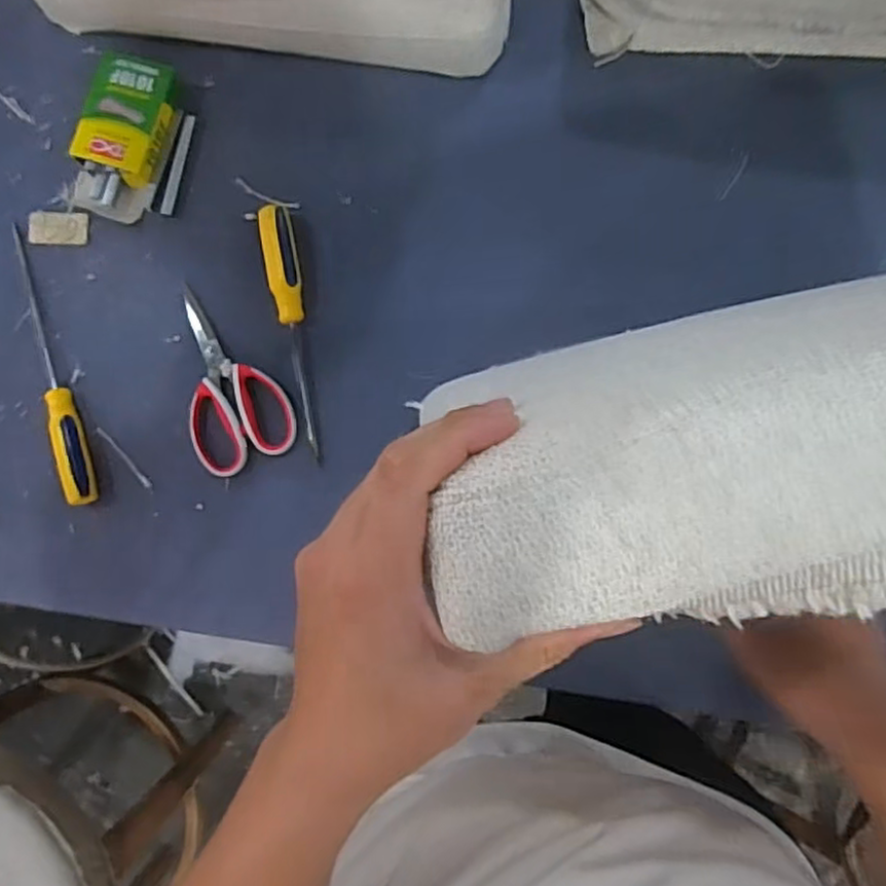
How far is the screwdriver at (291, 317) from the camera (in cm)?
67.2
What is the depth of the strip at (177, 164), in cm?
70.5
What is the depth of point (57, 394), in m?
0.68
